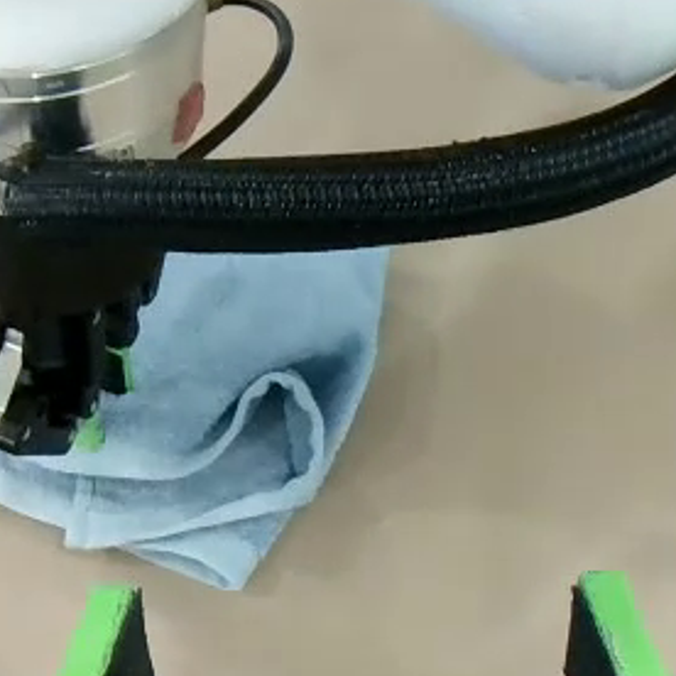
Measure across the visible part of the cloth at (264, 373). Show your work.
Physical size ≈ 20.4 cm
Opposite edges: (66, 539), (384, 274)
Size in pixels = √((384 − 66)² + (539 − 274)²) = 414 px
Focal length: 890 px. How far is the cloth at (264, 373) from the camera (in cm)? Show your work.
Depth = focal length × physical size / size in pixels = 890 × 20.4 / 414 = 43.9 cm
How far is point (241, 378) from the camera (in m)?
0.41
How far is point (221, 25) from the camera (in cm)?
57.0
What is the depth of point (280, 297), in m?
0.44
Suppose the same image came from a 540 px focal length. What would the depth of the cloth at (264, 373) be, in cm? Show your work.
Depth = focal length × physical size / size in pixels = 540 × 20.4 / 414 = 26.6 cm
